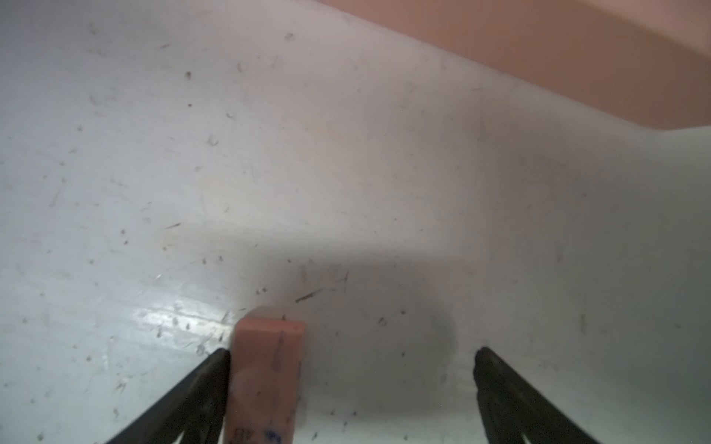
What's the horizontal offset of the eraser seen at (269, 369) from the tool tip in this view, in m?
0.030 metres left.
